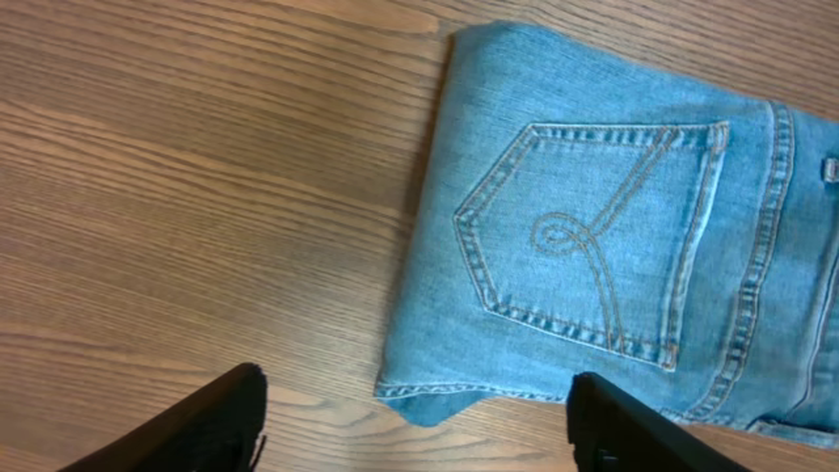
What forward distance along the tool axis separates the fingertips from the pocket at (581, 218)? Tell me briefly. The pocket at (581, 218) is 149 mm ahead.
How big is the gap between the gripper tips and the denim? Tell me briefly. Close to 192 mm.
What lateral correction lines the TCP up with the pocket at (581, 218)? Tell me briefly. 91 mm to the right or so.
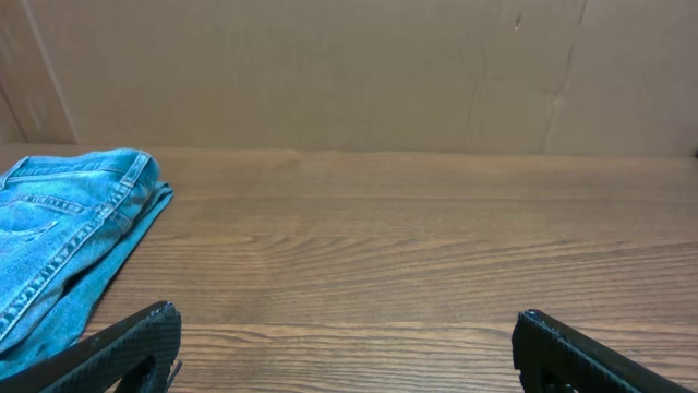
What forward distance along the tool axis separates the fingertips from the waistband? Tell me briefly. The waistband is 291 mm ahead.
How big is the gap between the gripper tips and the denim? Tell me briefly. Close to 375 mm.
What lateral correction lines the TCP up with the waistband? Tell me briefly. 239 mm to the left or so.
